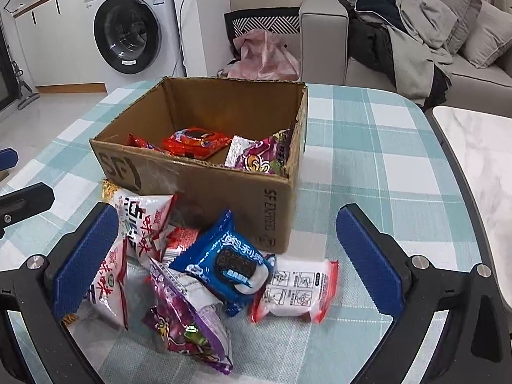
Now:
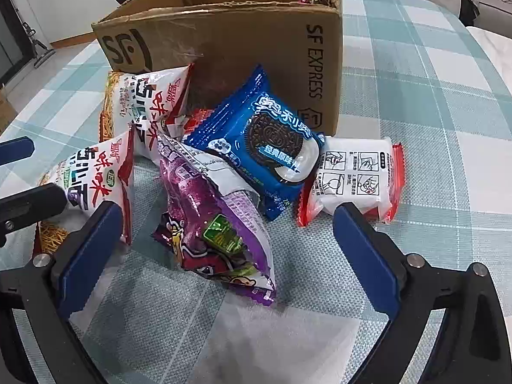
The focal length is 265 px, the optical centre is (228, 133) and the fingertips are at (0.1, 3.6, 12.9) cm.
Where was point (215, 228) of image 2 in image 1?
[191, 331]
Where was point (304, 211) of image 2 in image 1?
[255, 313]
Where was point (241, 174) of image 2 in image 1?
[209, 289]
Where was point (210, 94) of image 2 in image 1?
[188, 214]
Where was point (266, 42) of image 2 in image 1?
[233, 194]
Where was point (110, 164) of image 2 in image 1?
[110, 270]
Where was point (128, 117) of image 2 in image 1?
[122, 228]
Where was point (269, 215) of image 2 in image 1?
[229, 313]
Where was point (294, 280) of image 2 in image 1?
[246, 358]
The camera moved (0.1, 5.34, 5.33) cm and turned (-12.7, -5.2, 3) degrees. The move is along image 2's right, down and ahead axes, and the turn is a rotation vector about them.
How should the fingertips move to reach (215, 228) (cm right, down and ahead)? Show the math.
Same point in image 1: (191, 331)
Lens distortion: too large to triangulate
Depth by eye ≈ 10.0 cm
Right of the camera ≈ -0.5 cm
Down from the camera ≈ 3.8 cm
Offset = (right, down, depth) - fingertips = (-0.5, 3.8, 10.0) - (0.1, 3.6, 12.9) = (-0.6, 0.2, -2.9) cm
Is that point where the fingertips would close? maybe
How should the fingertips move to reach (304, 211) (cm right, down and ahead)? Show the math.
Same point in image 1: (255, 313)
Lens distortion: too large to triangulate
Depth by eye ≈ 14.5 cm
Right of the camera ≈ 4.4 cm
Down from the camera ≈ 4.6 cm
Offset = (right, down, depth) - fingertips = (4.4, 4.6, 14.5) - (0.1, 3.6, 12.9) = (4.3, 1.0, 1.6) cm
Is that point where the fingertips would close? maybe
